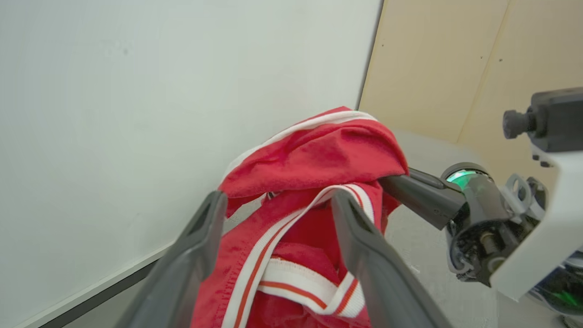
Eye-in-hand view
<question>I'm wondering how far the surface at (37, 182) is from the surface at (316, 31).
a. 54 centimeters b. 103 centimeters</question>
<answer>b.</answer>
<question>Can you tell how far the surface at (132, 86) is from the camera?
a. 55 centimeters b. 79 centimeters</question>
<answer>a.</answer>
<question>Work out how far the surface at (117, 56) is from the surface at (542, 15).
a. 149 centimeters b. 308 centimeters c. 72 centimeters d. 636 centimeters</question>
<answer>a.</answer>
